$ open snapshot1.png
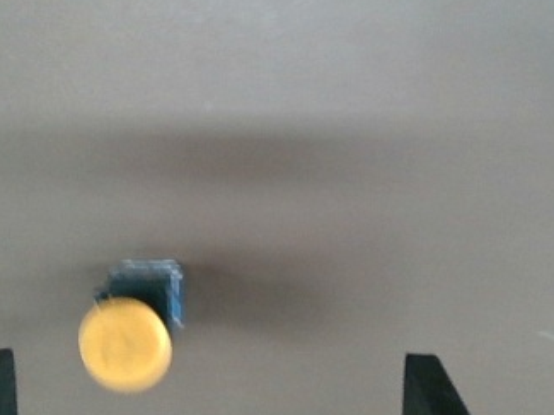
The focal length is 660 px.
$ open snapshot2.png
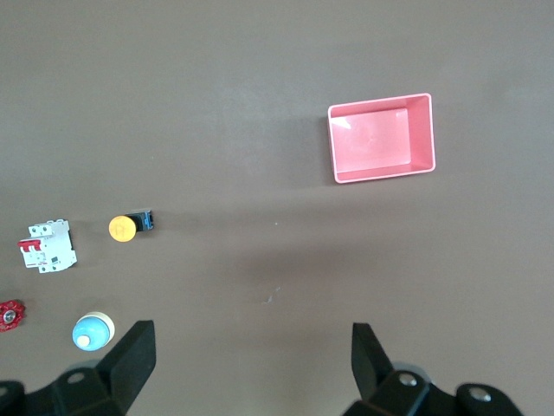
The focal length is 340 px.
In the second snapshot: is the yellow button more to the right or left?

left

